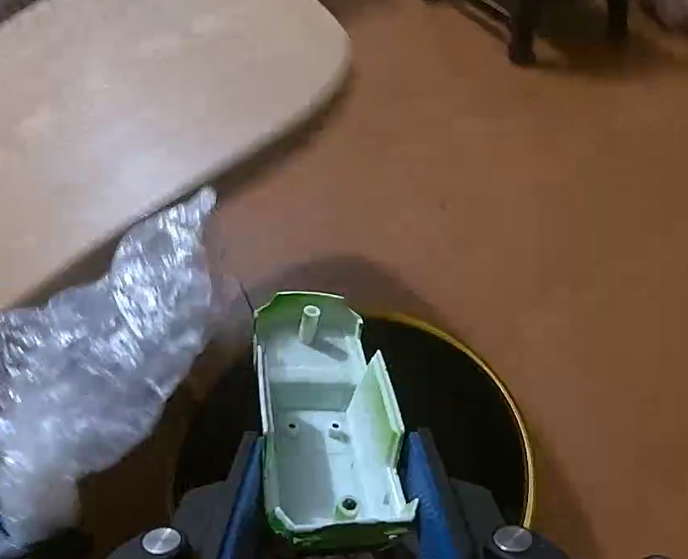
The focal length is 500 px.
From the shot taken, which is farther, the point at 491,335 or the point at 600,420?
the point at 491,335

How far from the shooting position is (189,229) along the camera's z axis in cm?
14.1

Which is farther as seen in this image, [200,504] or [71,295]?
[71,295]

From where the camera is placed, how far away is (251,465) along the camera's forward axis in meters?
0.096

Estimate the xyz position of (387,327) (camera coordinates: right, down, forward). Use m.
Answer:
(0.032, 0.035, 0.358)

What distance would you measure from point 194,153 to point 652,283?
66.3 cm

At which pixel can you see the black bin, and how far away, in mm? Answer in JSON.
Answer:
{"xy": [507, 409], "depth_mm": 307}

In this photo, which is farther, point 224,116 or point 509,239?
point 509,239

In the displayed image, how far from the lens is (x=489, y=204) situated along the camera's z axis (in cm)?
74.1

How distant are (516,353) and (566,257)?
0.177 meters

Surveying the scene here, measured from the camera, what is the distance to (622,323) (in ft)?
1.964

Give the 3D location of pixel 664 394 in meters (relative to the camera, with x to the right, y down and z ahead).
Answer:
(0.413, 0.138, 0.534)

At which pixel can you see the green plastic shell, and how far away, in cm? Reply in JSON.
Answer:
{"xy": [326, 418], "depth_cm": 12.5}

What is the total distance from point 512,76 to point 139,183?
92.4cm

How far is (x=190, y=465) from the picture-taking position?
328mm

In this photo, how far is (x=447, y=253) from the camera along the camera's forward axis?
0.700m

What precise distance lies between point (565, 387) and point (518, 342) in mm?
85

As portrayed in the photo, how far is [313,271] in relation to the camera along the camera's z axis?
71.6 cm

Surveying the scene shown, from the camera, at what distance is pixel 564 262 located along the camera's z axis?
2.181 ft
